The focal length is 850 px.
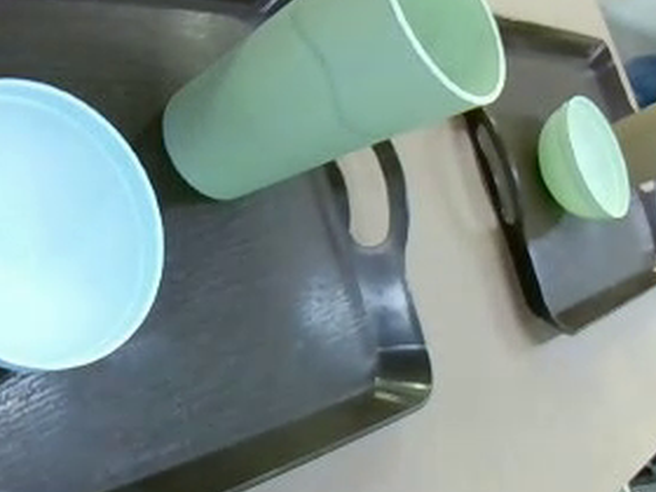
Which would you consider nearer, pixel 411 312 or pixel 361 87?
pixel 361 87

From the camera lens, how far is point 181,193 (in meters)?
0.465

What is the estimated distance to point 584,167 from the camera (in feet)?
2.548

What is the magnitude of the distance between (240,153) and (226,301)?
9.2 cm

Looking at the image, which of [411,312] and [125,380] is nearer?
[125,380]

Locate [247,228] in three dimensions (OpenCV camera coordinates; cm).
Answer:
(-4.8, -1.1, 50.9)

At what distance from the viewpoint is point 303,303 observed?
1.761ft

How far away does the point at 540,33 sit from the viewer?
0.879m

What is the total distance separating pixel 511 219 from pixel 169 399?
429 mm

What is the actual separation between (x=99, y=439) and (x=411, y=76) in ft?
0.705

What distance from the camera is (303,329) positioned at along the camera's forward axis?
0.529m

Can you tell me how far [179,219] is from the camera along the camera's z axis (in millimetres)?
459

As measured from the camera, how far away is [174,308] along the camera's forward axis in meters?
0.442

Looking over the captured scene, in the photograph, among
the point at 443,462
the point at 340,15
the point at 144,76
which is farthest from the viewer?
the point at 443,462

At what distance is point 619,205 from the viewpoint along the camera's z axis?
2.767ft

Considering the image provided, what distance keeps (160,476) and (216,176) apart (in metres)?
0.160

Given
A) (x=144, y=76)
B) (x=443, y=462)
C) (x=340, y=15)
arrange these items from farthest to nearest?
1. (x=443, y=462)
2. (x=144, y=76)
3. (x=340, y=15)

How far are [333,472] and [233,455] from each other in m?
0.112

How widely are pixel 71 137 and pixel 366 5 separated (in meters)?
0.140

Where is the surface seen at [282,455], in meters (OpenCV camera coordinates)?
(-0.024, 0.114, 0.453)

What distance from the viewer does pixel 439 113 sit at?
0.371 metres

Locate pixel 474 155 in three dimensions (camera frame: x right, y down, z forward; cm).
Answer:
(13.8, -8.5, 78.8)

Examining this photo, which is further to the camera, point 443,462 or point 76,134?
point 443,462
